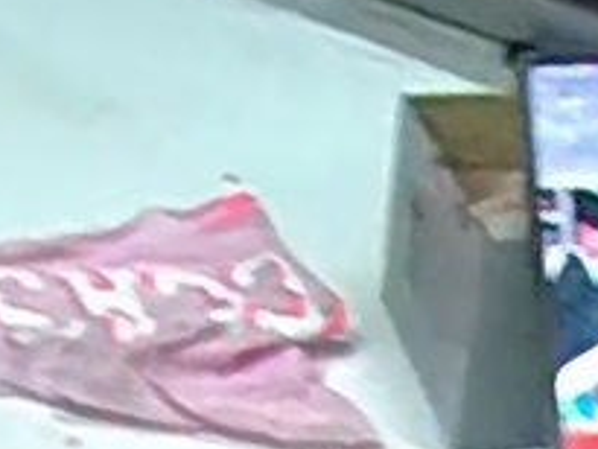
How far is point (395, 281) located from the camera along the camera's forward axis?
67.9 cm

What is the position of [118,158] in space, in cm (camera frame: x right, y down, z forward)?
(-7.3, -2.7, 80.0)

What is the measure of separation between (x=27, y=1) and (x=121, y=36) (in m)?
0.05

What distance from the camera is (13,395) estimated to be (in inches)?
24.73

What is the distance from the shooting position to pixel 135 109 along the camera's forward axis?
0.82m

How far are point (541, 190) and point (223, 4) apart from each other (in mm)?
343

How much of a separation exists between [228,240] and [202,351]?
0.09 m

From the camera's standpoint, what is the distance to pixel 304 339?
647mm

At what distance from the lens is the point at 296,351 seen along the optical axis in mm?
645

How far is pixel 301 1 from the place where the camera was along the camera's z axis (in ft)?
3.25

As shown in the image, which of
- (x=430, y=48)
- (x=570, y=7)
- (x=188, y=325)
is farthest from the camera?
(x=430, y=48)

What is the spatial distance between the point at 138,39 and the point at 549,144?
1.031 ft

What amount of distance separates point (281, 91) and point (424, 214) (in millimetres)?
162

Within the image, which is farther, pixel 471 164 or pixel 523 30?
pixel 523 30

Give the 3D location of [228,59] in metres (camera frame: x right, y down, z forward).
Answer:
(-0.030, -0.071, 0.846)

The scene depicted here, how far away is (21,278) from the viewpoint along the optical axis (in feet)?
2.26

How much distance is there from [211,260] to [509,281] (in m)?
0.15

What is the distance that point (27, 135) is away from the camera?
80.9 cm

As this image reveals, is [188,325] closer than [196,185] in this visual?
Yes

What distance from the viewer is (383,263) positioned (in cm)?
68.3

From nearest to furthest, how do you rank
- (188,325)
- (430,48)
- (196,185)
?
(188,325) → (196,185) → (430,48)

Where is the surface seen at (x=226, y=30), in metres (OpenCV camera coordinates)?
(-0.032, -0.086, 0.867)
